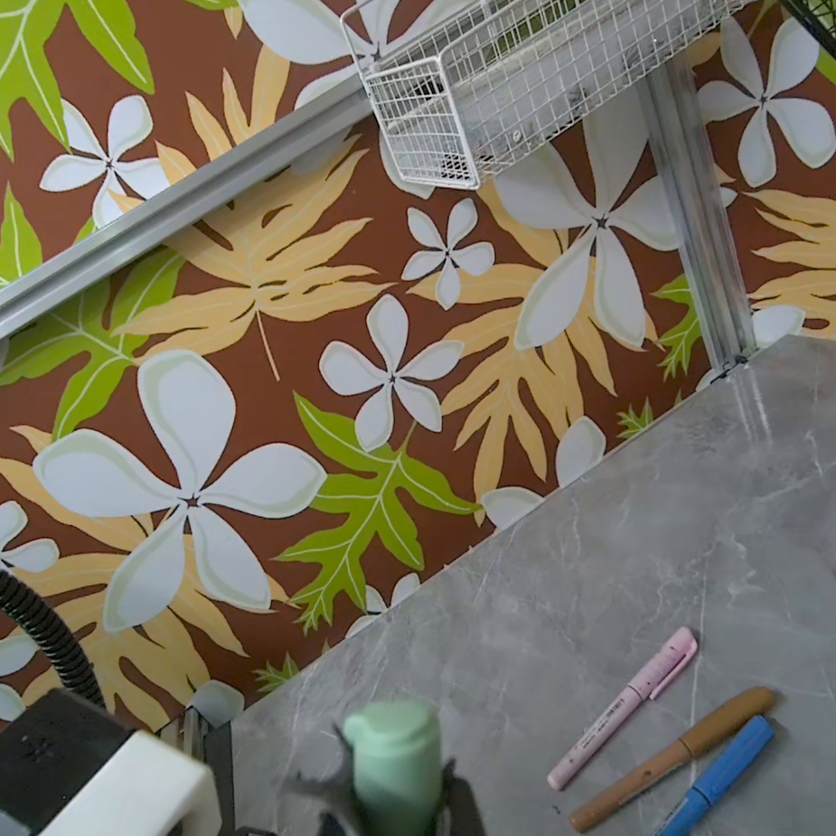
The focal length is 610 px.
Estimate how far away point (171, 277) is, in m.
0.54
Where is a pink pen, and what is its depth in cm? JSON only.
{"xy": [678, 650], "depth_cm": 41.3}
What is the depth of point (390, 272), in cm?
59.7
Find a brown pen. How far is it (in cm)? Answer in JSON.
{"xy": [750, 703], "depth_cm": 36.0}
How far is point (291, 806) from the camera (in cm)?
48.9
